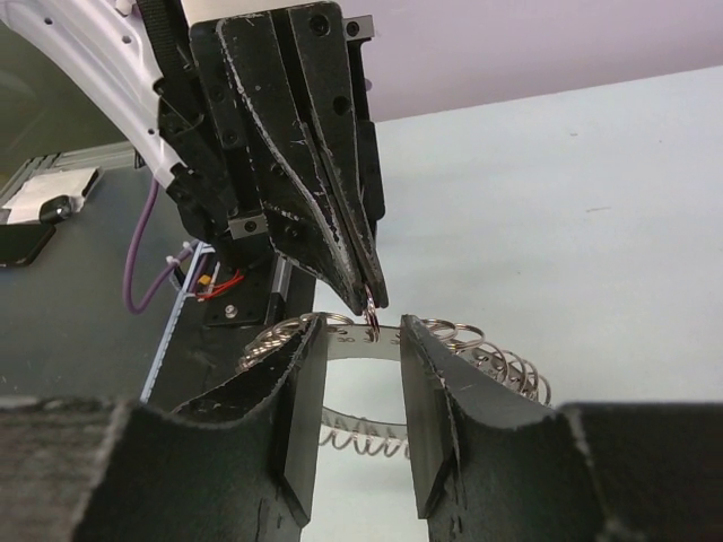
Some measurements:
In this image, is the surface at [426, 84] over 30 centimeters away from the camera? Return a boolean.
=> true
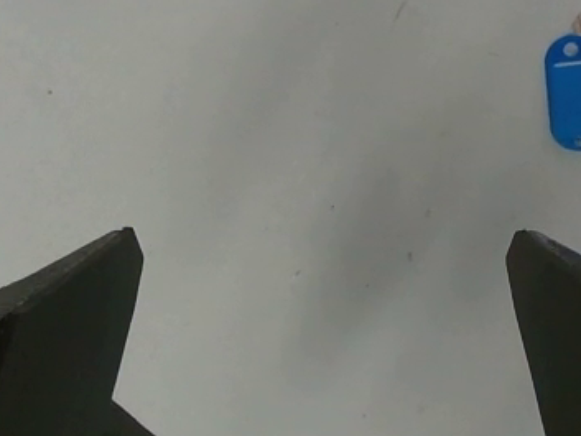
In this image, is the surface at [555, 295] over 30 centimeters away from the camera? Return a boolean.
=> false
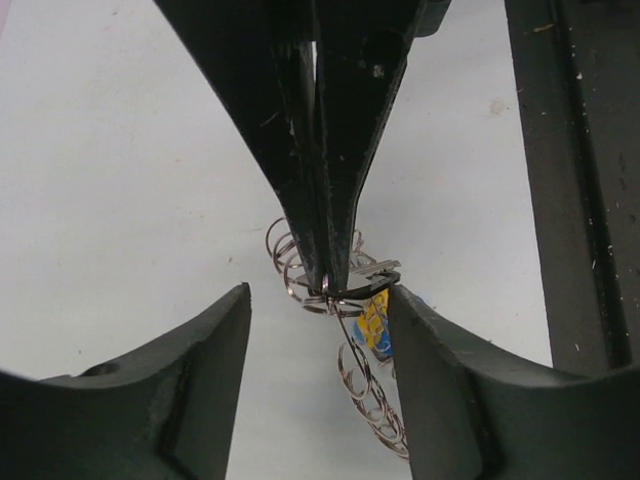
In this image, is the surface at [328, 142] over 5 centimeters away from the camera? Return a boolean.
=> true
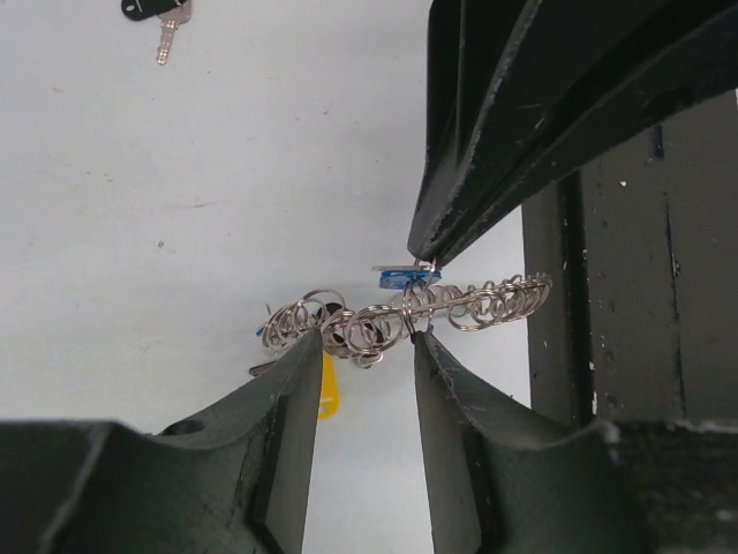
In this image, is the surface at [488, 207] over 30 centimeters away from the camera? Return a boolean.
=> false
